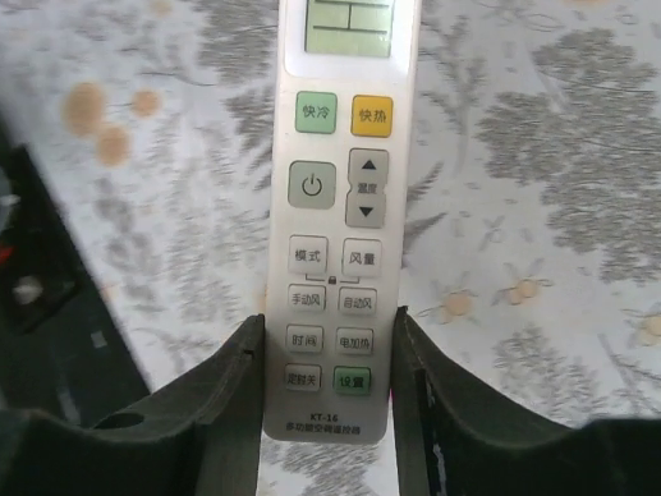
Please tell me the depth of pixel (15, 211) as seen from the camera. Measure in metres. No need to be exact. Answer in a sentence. The distance from the camera to pixel (15, 211) is 0.37 metres.
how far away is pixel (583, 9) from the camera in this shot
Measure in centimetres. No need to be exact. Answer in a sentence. From the viewpoint of this photo, pixel (583, 9) is 26 centimetres away.
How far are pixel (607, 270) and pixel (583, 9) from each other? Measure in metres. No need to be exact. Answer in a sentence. The estimated distance from pixel (583, 9) to pixel (607, 270) is 0.13 metres.
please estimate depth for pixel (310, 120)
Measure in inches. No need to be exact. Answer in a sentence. Looking through the camera, pixel (310, 120) is about 5 inches away.
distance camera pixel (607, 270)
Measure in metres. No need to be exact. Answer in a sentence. The z-distance from the camera to pixel (607, 270) is 0.24 metres.
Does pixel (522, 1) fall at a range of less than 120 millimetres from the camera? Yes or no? no
